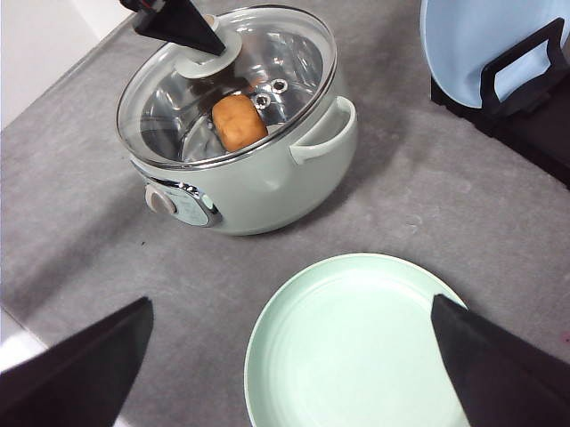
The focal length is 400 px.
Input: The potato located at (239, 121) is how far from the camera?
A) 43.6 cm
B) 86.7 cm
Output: A)
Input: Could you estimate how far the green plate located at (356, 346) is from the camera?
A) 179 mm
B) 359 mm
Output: B)
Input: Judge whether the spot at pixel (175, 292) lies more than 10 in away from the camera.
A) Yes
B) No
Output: A)
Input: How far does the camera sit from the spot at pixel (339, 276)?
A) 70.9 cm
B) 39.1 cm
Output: B)
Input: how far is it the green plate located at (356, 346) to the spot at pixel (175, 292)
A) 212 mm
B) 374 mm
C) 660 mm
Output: A)
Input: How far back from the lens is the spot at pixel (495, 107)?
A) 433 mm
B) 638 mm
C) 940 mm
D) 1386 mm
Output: A)
